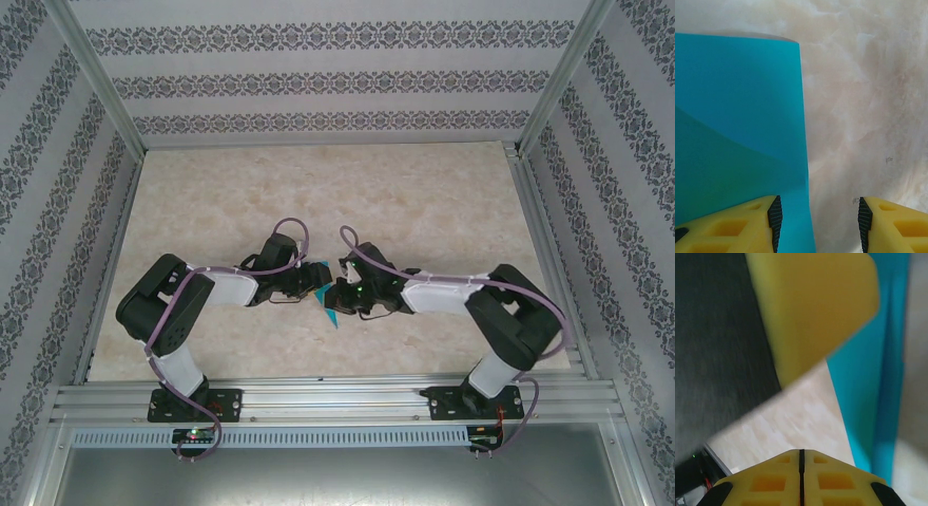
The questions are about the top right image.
camera image wise should i go up or down to be aiming at the paper seen at [722, 130]

The gripper should go up.

how much do we shift the wrist sideways to center the fingers on the paper seen at [722, 130]

Roughly 1.3 in left for the paper seen at [722, 130].

